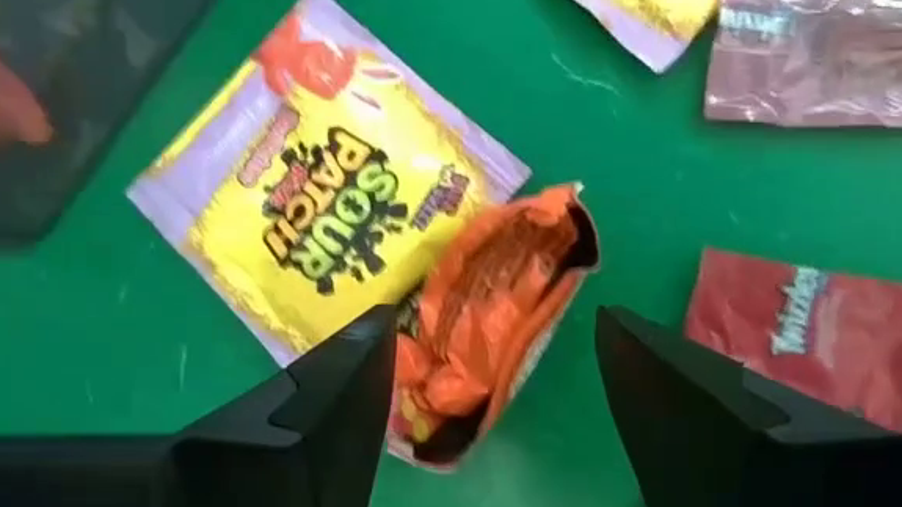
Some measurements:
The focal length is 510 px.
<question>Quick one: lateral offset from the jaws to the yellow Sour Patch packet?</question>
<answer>left by 5.0 centimetres</answer>
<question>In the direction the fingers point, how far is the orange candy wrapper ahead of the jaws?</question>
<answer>1.8 centimetres</answer>
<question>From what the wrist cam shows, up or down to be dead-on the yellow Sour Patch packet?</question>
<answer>up</answer>
